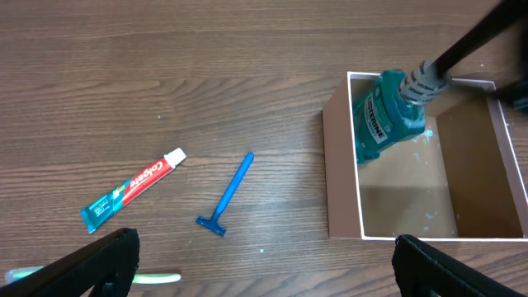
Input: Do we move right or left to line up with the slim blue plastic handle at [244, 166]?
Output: It's left for the slim blue plastic handle at [244, 166].
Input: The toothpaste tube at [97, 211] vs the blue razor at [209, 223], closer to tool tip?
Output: The blue razor is closer.
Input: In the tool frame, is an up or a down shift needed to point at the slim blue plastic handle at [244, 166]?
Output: To aim directly at the slim blue plastic handle at [244, 166], the end effector must shift, in its own frame, down.
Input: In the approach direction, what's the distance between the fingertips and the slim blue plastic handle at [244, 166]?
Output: It's 0.243m.
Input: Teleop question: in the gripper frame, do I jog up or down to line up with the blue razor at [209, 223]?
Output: In the gripper frame, pointing straight at the blue razor at [209, 223] requires the gripper to move down.
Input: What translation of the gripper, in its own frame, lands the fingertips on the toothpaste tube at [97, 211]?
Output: Using the gripper's own axes, the move from the fingertips to the toothpaste tube at [97, 211] is 0.209m to the left, 0.144m down and 0.192m forward.
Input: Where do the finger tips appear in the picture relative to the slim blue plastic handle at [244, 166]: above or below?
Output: The finger tips appear below the slim blue plastic handle at [244, 166] in the picture.
